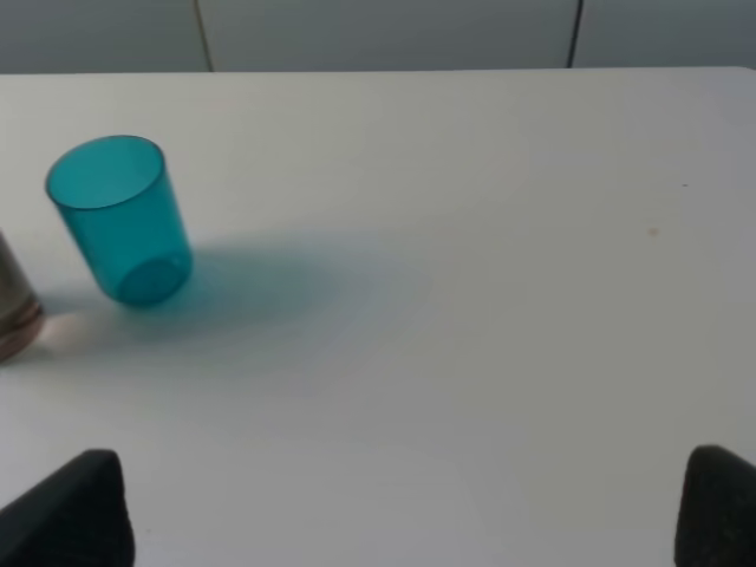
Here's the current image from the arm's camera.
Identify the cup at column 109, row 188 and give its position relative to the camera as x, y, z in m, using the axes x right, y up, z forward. (-0.171, 0.061, 0.457)
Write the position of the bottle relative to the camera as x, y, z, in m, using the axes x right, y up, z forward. (-0.212, -0.018, 0.429)
